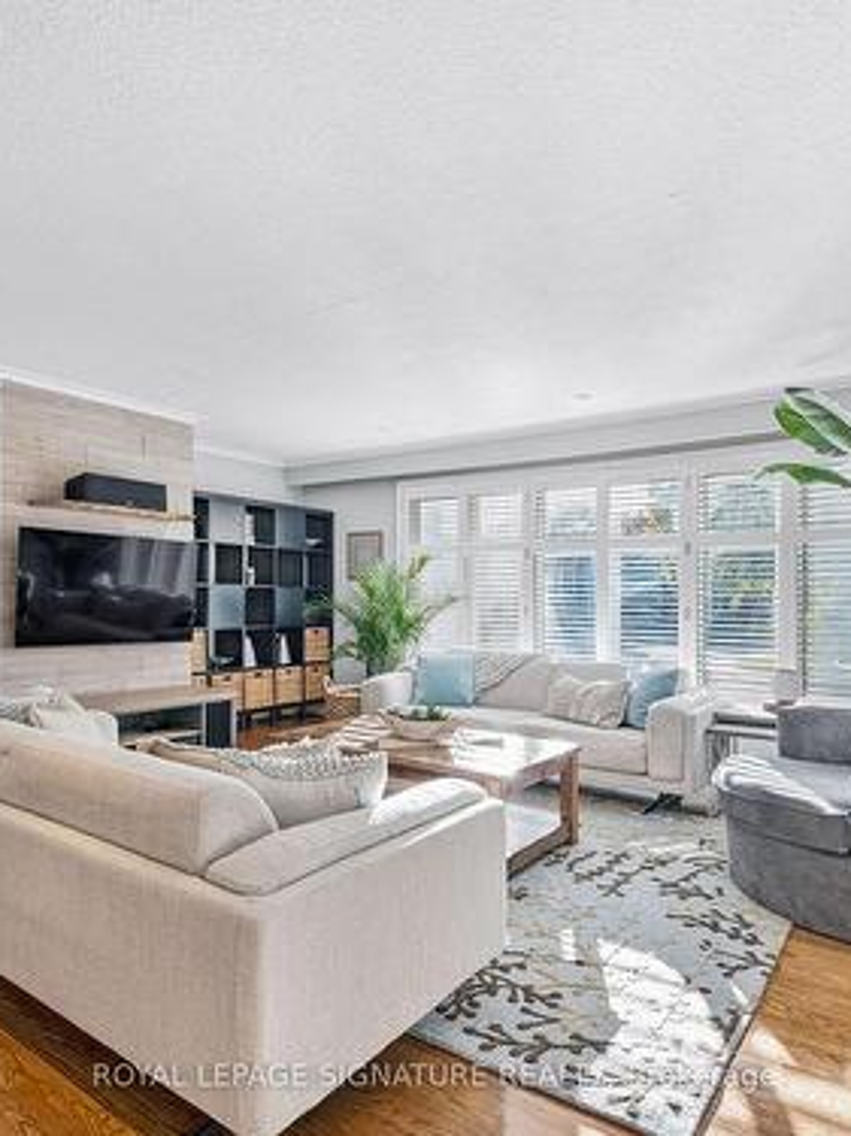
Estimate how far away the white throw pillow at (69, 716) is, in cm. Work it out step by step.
Edges: (30, 709), (109, 739)
Actual size: about 30.6 cm
Apparent size = sqrt((109 - 30)^2 + (739 - 709)^2) = 85 px
Focal length: about 730 px
Depth = focal length * actual size / apparent size = 730 * 30.6 / 85 = 262.8 cm
